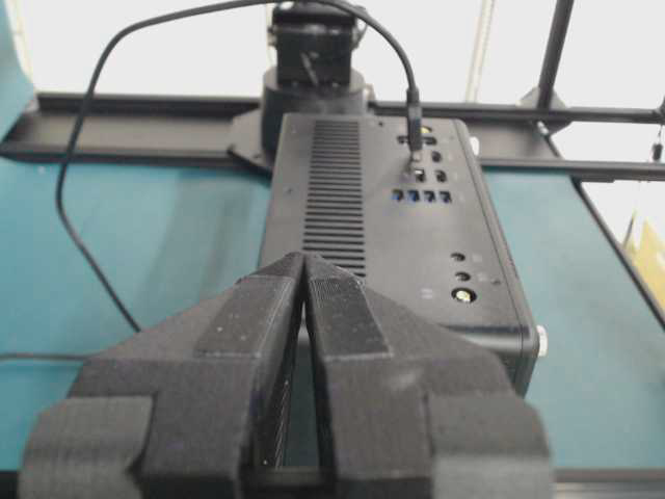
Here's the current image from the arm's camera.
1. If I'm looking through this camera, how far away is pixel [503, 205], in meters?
Approx. 0.769 meters.
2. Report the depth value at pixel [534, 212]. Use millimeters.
Approx. 758 millimeters.
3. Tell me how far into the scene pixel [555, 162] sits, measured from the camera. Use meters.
Approx. 0.841 meters.
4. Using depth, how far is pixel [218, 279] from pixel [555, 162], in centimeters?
Approx. 47.1 centimeters.
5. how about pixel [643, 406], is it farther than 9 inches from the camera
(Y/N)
Y.
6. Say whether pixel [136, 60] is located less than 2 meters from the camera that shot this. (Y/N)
Y.
